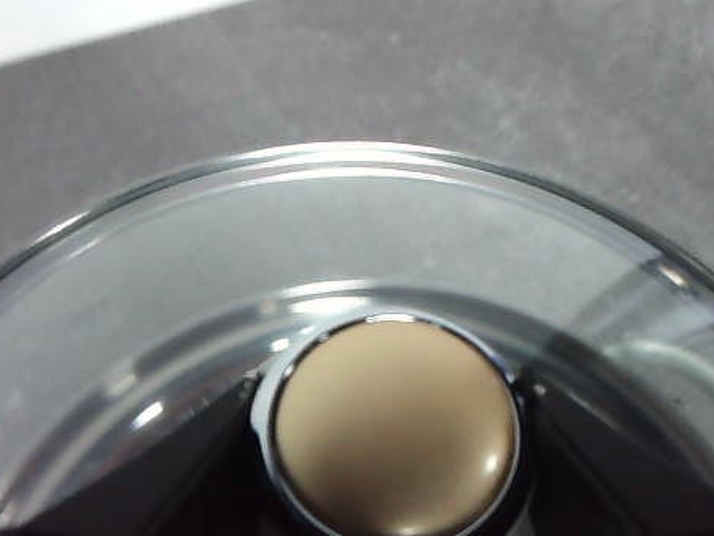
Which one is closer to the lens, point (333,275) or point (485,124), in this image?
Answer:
point (333,275)
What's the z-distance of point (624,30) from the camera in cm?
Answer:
63.6cm
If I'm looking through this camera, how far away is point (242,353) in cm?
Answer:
18.7cm
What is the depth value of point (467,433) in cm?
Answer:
9.9cm
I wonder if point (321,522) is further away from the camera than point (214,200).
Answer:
no
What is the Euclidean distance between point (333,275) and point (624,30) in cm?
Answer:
54.7cm
